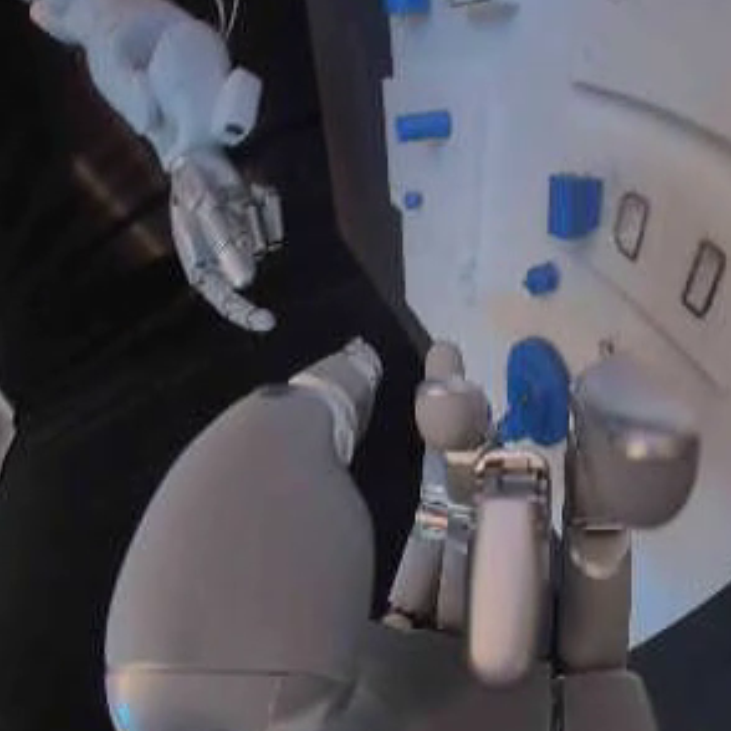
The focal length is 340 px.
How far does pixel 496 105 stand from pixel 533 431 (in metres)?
0.17

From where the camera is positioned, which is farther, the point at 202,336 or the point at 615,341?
the point at 202,336

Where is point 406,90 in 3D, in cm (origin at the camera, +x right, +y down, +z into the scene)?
(3.3, -19.0, 25.8)

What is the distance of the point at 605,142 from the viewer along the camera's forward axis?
11.5cm

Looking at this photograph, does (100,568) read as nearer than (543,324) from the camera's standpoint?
No

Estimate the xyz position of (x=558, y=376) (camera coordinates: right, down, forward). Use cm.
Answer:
(11.5, 0.2, 18.3)

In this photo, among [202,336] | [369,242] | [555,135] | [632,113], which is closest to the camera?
[632,113]

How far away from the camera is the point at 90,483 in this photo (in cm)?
73.8

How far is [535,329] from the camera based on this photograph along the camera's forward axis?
0.684ft

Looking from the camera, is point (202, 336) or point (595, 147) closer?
point (595, 147)

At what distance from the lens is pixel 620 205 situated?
0.380ft

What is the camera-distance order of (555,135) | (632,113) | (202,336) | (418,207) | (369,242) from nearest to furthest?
(632,113)
(555,135)
(418,207)
(369,242)
(202,336)

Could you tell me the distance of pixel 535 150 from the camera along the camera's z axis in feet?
0.51

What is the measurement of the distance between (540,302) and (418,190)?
14.4cm

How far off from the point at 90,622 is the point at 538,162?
3.038 ft

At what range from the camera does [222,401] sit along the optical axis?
833 millimetres

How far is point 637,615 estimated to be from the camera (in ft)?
0.50

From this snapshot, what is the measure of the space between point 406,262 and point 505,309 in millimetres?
178

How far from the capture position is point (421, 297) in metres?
0.37

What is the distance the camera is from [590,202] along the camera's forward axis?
127 mm

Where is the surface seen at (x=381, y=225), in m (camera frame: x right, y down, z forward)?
(0.021, -0.150, 0.440)

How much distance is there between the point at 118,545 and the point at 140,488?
12.9 cm

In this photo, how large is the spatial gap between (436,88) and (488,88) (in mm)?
61
